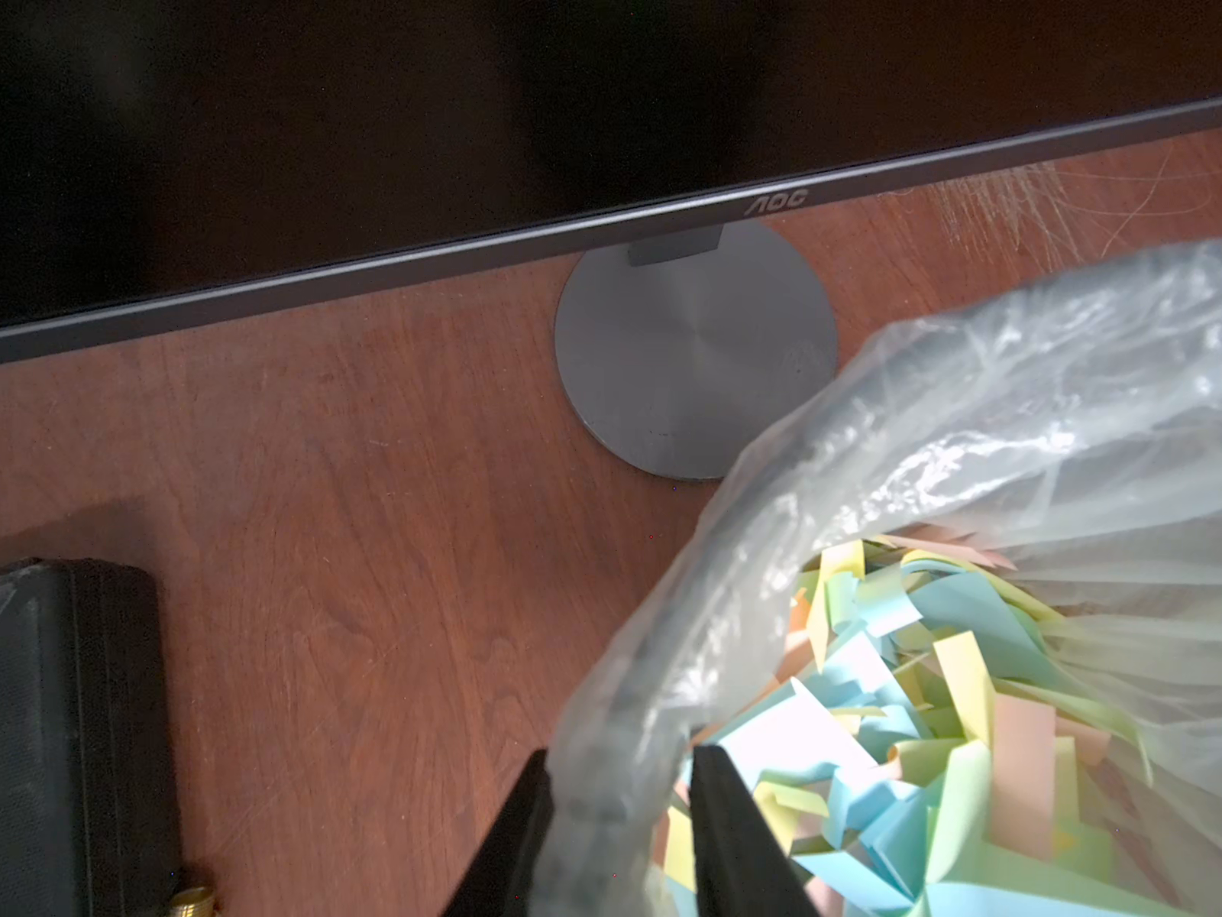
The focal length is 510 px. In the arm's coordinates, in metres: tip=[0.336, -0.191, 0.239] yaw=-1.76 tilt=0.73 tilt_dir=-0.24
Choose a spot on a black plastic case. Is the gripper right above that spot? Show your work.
Black plastic case: at (45, 826)
Where the gripper would land: (635, 753)
Offset right in the picture ≈ -0.264 m
Offset up in the picture ≈ -0.067 m
Picture right, in the arm's axes = (cos(yaw), sin(yaw)) = (cos(-1.76), sin(-1.76)) = (-0.188, -0.982)
Picture up, in the arm's axes = (-sin(yaw), cos(yaw)) = (0.982, -0.188)
Move = offset right * picture right + offset up * picture up = -0.264 * (-0.188, -0.982) + (-0.067) * (0.982, -0.188) = (-0.016, 0.272) m
Goal = tip + move = (0.336, -0.191) + (-0.016, 0.272) = (0.320, 0.081) m
Distance to move = sqrt((-0.016)^2 + 0.272^2) = 0.272 m
Lined up (within 0.02 m)? 0.272 >= 0.02, so no
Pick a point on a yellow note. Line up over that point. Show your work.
Yellow note: at (961, 663)
Where the gripper would land: (635, 753)
Offset right in the picture ≈ 0.116 m
Offset up in the picture ≈ 0.006 m
Picture right, in the arm's axes = (cos(yaw), sin(yaw)) = (cos(-1.76), sin(-1.76)) = (-0.188, -0.982)
Picture up, in the arm's axes = (-sin(yaw), cos(yaw)) = (0.982, -0.188)
Move = offset right * picture right + offset up * picture up = 0.116 * (-0.188, -0.982) + 0.006 * (0.982, -0.188) = (-0.016, -0.115) m
Goal = tip + move = (0.336, -0.191) + (-0.016, -0.115) = (0.320, -0.306) m
Distance to move = sqrt((-0.016)^2 + (-0.115)^2) = 0.116 m
Lined up to begin with (within 0.02 m)? 0.116 >= 0.02, so no
